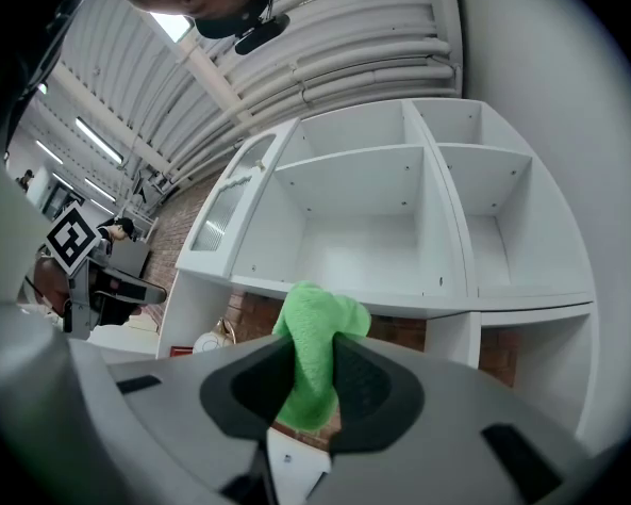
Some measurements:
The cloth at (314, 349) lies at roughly 9 cm from the camera.
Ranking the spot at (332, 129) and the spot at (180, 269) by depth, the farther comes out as the spot at (332, 129).
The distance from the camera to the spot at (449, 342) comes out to 19 cm.
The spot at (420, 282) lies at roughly 37 cm from the camera.
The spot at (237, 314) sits 66 cm from the camera.
